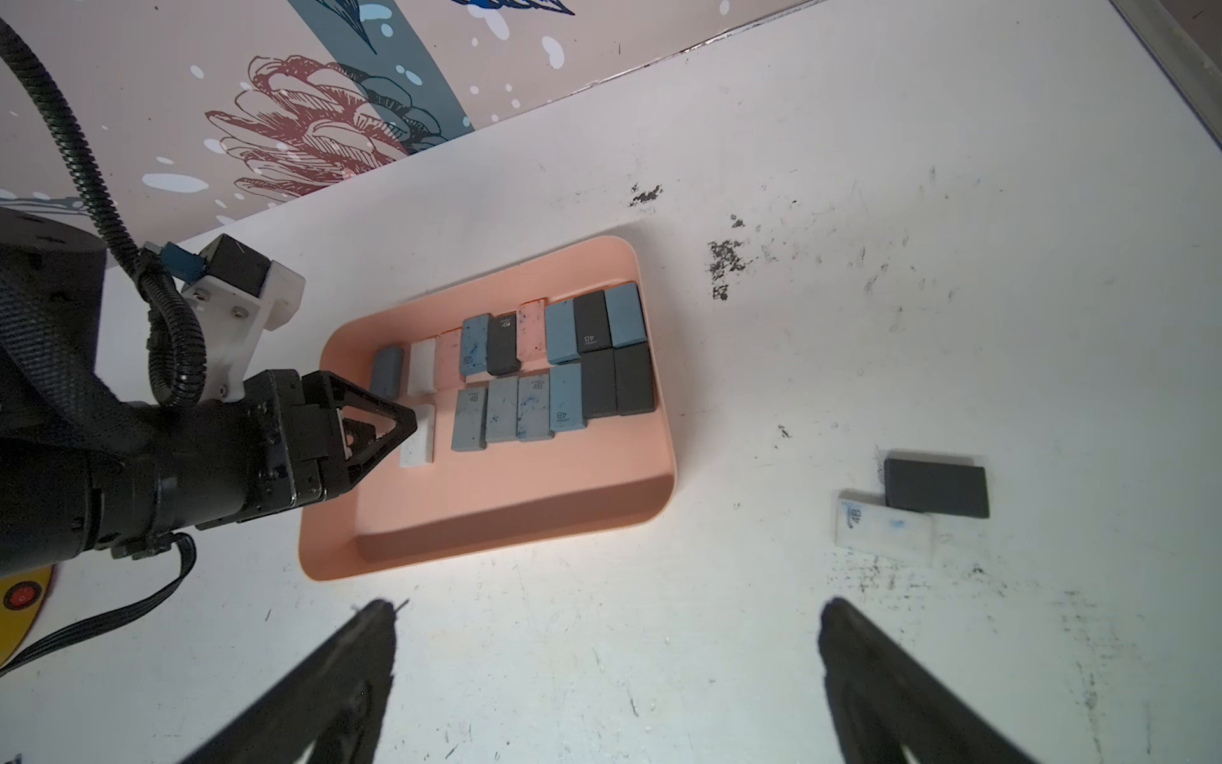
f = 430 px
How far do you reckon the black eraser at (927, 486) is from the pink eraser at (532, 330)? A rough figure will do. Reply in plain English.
Around 11 inches.

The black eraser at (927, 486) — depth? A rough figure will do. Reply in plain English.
Approximately 9 inches.

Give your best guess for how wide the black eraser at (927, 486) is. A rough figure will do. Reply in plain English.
1 inch, roughly.

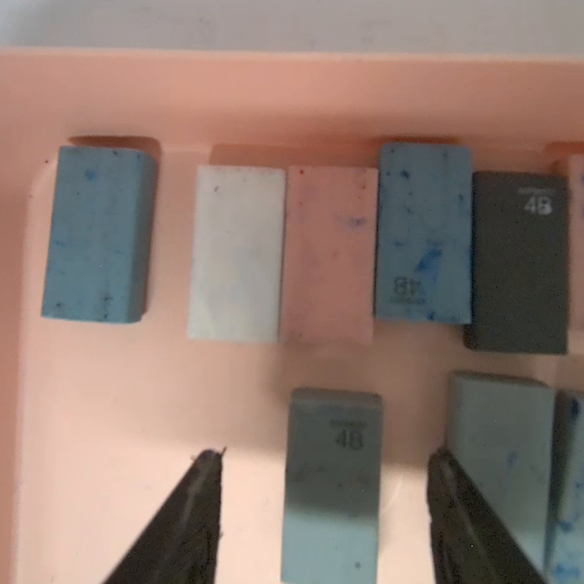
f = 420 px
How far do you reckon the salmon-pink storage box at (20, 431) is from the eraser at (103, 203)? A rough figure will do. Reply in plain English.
Around 3 inches.

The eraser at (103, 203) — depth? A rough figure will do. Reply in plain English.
Approximately 4 inches.

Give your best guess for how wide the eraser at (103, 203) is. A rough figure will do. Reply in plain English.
1 inch, roughly.

